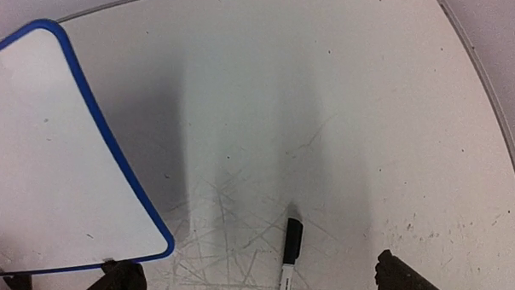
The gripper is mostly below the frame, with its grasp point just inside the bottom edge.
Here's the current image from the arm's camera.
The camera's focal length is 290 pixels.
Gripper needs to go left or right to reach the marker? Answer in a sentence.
To line up with the marker, the gripper must shift right.
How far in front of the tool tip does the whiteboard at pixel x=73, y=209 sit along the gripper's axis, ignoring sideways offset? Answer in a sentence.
The fingertips would draw even with the whiteboard at pixel x=73, y=209 after a forward move of 3.5in.
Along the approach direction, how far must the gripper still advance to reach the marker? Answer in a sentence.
The gripper's remaining advance to be level with the marker is 4.8in.
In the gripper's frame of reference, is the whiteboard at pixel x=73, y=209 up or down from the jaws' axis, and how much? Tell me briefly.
It's 2.3in down.
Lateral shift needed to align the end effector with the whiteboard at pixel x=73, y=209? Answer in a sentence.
The sideways correction needed to align the end effector with the whiteboard at pixel x=73, y=209 is 6.0in to the left.
